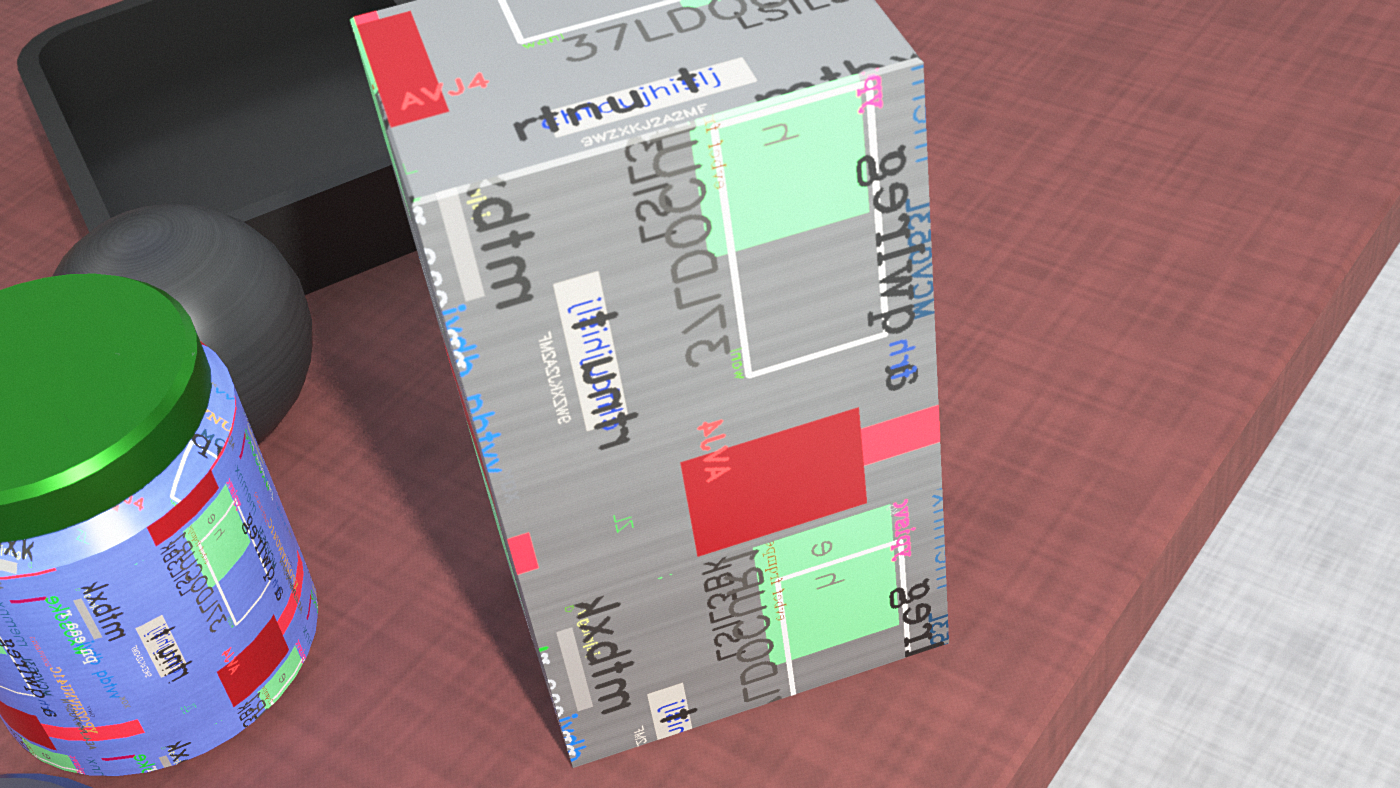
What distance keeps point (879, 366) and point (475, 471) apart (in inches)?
6.64

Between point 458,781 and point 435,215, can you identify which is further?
point 458,781

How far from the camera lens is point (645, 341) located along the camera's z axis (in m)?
0.354

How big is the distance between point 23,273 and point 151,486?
0.789 feet

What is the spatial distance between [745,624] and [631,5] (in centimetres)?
14.4

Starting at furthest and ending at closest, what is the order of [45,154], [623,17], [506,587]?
[45,154] > [506,587] > [623,17]

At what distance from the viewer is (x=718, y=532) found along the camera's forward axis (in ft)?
1.295

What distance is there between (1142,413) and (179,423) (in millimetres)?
254

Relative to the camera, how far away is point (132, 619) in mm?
407

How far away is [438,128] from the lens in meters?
0.334

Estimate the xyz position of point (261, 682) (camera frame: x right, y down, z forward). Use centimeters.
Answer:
(-10.7, 7.0, 44.4)

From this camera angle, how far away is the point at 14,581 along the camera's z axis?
1.284 feet

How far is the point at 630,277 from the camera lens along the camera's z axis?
34.3 cm

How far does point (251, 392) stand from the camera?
49.0 cm

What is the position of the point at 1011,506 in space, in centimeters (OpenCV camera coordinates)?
(8.2, 2.9, 47.6)

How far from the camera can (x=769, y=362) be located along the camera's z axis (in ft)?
1.205

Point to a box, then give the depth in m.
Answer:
(683, 335), 0.356 m

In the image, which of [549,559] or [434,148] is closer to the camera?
[434,148]
